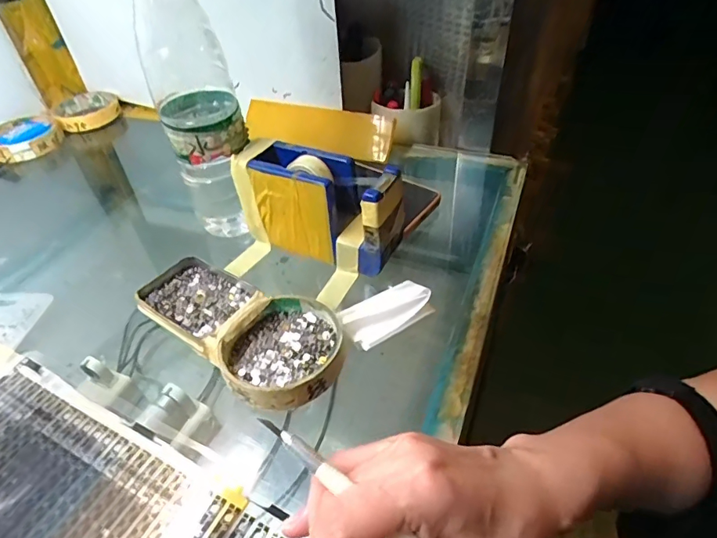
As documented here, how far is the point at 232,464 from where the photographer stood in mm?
434

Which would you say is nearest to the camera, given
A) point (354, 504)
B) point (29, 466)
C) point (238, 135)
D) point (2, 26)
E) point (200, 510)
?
point (354, 504)

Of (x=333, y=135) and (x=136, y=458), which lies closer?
(x=136, y=458)

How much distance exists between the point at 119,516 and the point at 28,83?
2.099ft

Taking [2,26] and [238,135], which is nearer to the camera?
[238,135]

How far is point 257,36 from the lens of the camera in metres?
0.51

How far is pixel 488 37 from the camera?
0.52m

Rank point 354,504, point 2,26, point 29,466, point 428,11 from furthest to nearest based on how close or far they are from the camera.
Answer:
point 2,26
point 428,11
point 29,466
point 354,504

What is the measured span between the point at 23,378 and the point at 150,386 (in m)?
0.21

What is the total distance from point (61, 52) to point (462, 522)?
77.1 centimetres

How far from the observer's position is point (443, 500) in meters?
0.19

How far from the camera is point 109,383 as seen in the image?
47.7 centimetres

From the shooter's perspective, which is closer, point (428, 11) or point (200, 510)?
point (200, 510)

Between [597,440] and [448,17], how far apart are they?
460mm

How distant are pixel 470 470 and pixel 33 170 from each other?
24.93 inches

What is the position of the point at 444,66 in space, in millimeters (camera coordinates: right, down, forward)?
(103, -241, 548)

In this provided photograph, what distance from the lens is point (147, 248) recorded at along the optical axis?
0.88 metres

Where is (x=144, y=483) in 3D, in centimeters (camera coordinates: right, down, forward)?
(-12.0, 12.1, 25.9)

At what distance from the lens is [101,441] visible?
28.0cm

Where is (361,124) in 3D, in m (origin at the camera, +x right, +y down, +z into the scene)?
(0.003, -0.160, 0.510)

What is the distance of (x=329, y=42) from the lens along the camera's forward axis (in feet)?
1.60

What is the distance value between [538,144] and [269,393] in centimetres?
108.1

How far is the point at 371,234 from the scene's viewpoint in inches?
13.56
